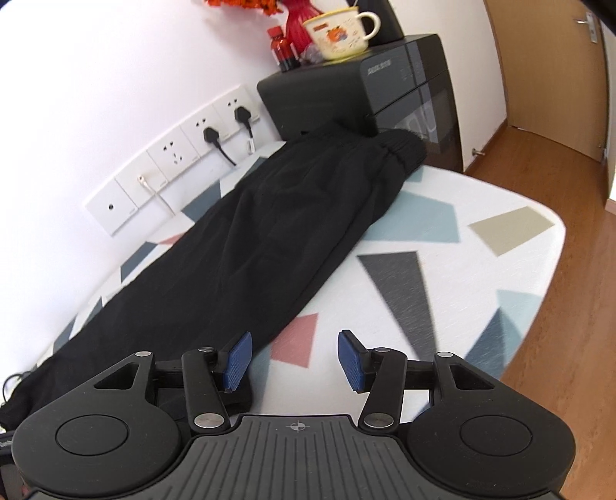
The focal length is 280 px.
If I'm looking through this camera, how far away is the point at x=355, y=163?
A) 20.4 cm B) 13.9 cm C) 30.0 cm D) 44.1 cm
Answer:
C
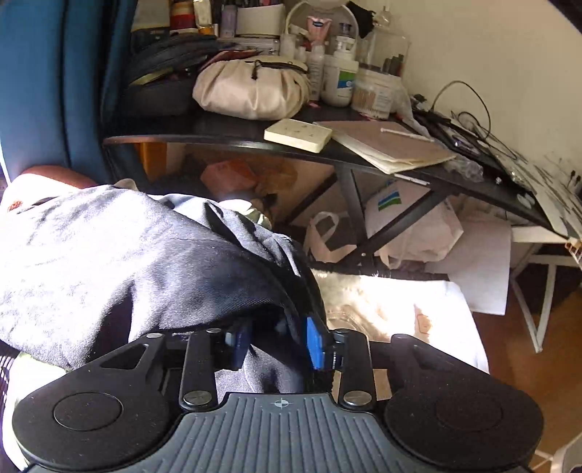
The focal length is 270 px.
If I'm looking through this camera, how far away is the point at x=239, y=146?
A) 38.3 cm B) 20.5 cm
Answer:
A
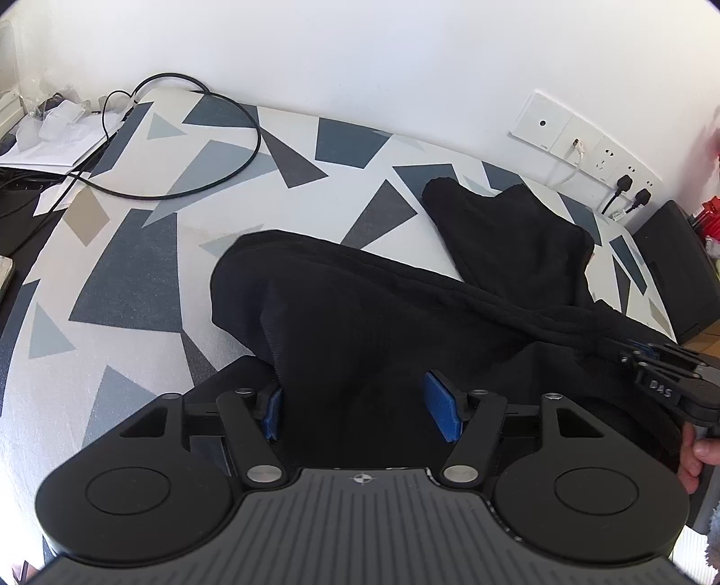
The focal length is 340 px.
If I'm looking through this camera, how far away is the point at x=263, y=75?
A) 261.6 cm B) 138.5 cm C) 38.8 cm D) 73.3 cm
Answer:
C
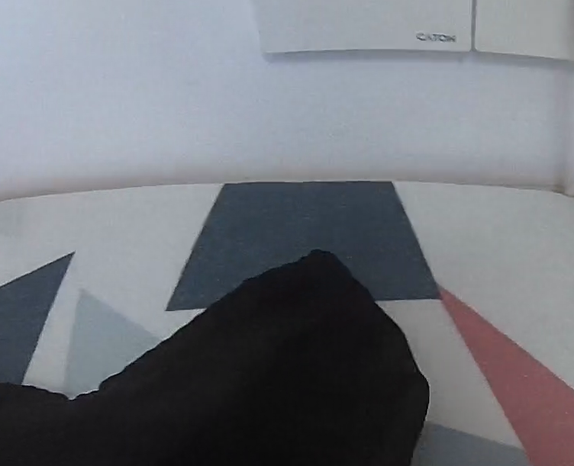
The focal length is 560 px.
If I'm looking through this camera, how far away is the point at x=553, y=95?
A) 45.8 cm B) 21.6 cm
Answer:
B
